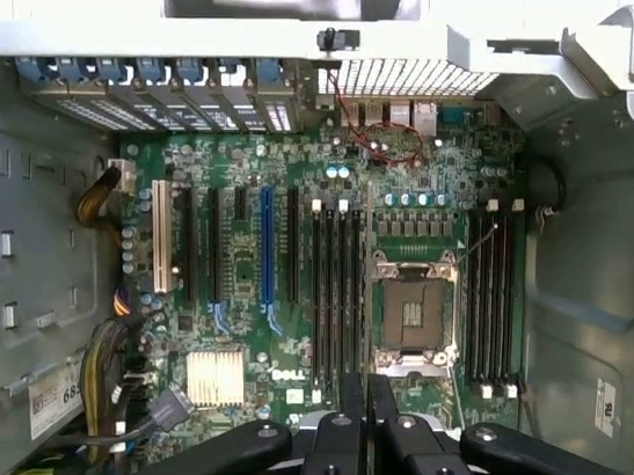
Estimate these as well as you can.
* **pixel 576,111 depth estimate:** 27.5 cm
* **pixel 202,240 distance from viewpoint:** 36.2 cm
* **camera depth of pixel 350,129:** 35.7 cm
* **true distance pixel 202,240 to pixel 576,111:** 27.5 cm
